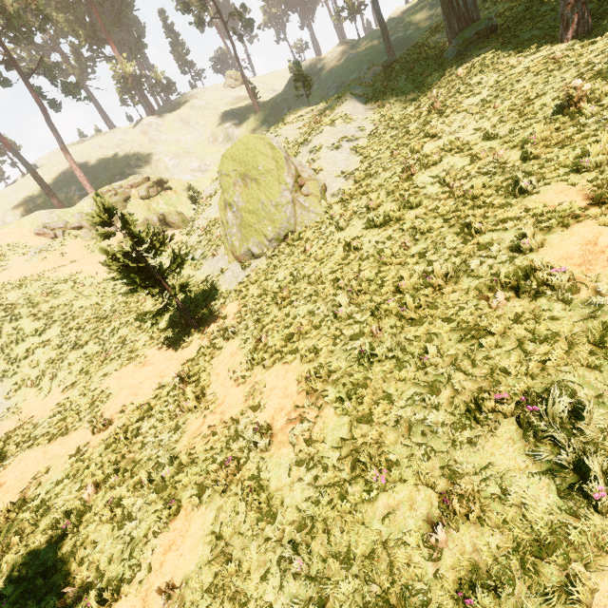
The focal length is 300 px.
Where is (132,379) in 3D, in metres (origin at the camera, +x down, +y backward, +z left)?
(3.08, -12.41, 7.00)

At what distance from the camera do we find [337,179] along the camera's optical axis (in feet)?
47.4

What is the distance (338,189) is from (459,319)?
10232mm

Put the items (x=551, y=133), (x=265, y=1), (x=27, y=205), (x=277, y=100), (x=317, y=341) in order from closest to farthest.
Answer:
(x=317, y=341)
(x=551, y=133)
(x=277, y=100)
(x=27, y=205)
(x=265, y=1)

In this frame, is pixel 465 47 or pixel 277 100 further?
pixel 277 100

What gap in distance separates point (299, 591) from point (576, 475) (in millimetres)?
3637

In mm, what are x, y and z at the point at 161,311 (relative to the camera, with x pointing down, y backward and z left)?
(281, -12000, 5644)

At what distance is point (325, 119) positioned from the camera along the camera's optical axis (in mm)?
20266

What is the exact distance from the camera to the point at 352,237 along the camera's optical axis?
1064cm

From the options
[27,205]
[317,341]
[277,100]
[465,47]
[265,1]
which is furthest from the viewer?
[265,1]

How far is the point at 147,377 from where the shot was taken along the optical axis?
11953 millimetres

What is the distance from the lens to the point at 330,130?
1648 centimetres

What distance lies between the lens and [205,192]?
26.1m

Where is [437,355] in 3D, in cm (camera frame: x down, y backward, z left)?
(89, -523, -230)

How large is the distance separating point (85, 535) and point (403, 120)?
65.6ft

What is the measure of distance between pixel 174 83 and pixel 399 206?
229ft

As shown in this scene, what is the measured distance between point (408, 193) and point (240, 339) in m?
7.60

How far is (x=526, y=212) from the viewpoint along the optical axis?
6.82 m

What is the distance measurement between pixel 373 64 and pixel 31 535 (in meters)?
40.2

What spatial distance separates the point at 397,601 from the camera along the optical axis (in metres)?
3.42

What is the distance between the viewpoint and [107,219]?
10.9 meters

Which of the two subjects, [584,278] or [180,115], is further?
[180,115]

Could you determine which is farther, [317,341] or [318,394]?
[317,341]
